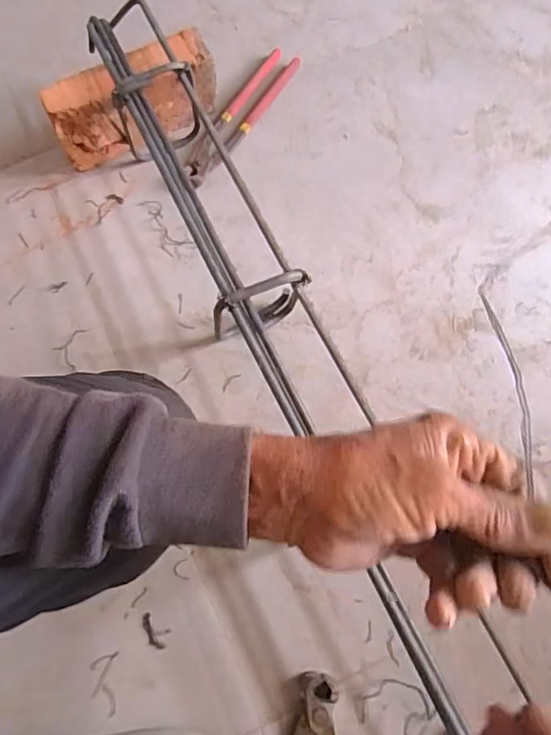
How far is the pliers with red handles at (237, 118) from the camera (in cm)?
66.2
